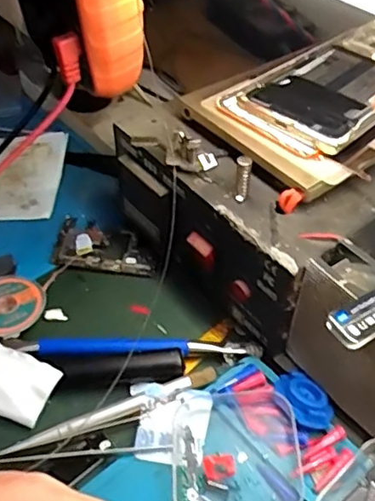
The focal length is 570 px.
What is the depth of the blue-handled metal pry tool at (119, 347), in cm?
34.2
